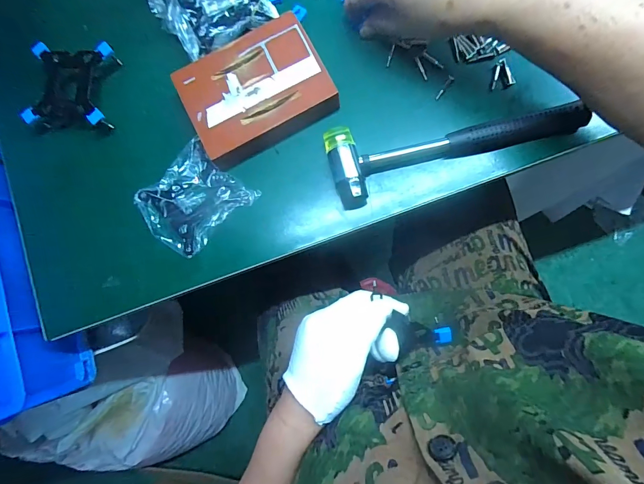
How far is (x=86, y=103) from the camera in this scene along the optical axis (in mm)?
375

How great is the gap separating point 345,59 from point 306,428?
35.4 cm

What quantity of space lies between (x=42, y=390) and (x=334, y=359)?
317mm

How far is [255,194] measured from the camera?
14.36 inches

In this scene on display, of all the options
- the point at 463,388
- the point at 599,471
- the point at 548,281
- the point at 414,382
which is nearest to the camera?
the point at 599,471

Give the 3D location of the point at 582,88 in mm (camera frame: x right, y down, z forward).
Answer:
(204, -120, 280)

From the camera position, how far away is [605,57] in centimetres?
25.0

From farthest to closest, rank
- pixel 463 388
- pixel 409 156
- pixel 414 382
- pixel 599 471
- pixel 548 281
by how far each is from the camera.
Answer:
pixel 548 281
pixel 409 156
pixel 414 382
pixel 463 388
pixel 599 471

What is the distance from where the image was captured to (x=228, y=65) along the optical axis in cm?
35.5

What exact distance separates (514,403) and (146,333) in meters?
0.741

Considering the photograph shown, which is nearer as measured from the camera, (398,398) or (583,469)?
(583,469)

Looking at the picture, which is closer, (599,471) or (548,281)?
(599,471)

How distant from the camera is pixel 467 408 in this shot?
228 millimetres

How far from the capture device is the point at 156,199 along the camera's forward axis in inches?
14.66

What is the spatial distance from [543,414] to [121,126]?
0.457 metres

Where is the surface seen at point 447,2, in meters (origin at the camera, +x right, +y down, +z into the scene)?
(0.098, -0.187, 0.279)

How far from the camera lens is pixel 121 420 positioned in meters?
0.752

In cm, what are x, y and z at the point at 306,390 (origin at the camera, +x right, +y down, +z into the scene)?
(-1.2, 12.4, 29.6)

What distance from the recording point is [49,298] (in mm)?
368

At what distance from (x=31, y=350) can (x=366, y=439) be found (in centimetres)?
36.3

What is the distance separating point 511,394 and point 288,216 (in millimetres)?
243

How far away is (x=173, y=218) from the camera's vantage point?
0.368 m

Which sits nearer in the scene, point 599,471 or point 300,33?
point 599,471
